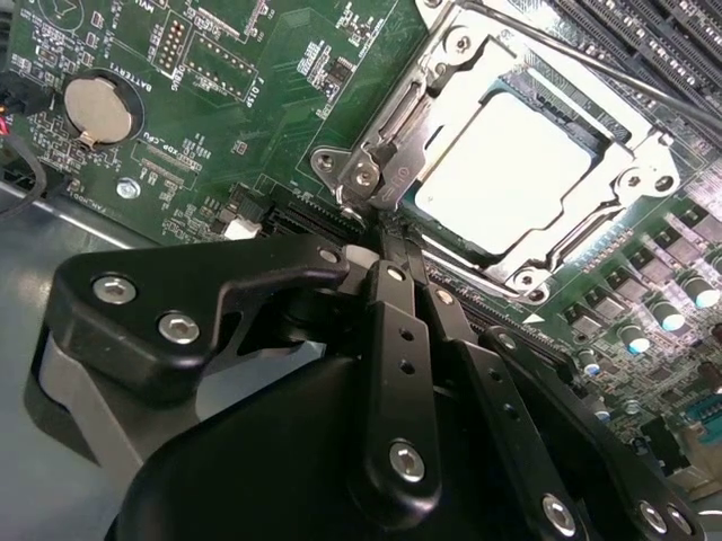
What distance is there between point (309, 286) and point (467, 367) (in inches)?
1.54

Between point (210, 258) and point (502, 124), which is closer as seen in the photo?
point (210, 258)

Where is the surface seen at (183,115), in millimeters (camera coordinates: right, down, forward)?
(-55, -48, 139)

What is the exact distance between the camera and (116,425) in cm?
6.3

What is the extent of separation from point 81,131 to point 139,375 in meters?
0.108

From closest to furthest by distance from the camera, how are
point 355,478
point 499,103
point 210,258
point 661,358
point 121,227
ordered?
point 355,478, point 210,258, point 499,103, point 121,227, point 661,358

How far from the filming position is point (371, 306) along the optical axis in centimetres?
10.0

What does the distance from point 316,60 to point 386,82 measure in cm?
2.1

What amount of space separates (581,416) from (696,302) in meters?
0.096

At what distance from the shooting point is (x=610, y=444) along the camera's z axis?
0.091 metres

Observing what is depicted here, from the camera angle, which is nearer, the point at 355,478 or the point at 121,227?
the point at 355,478

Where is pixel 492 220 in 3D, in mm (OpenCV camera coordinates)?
(43, -16, 145)

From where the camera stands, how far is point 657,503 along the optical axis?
0.264ft

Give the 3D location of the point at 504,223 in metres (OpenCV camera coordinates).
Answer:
(0.048, -0.015, 0.146)

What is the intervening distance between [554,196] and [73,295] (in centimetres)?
13.1

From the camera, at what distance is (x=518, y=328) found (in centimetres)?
17.9

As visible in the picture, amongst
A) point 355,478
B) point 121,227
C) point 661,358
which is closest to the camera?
point 355,478

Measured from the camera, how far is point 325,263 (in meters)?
0.108

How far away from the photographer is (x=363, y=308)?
106 mm

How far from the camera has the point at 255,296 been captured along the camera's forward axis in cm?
9.2

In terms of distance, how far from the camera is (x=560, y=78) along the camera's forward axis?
12.5 centimetres

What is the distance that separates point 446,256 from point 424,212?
0.019m

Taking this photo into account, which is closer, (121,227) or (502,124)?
(502,124)
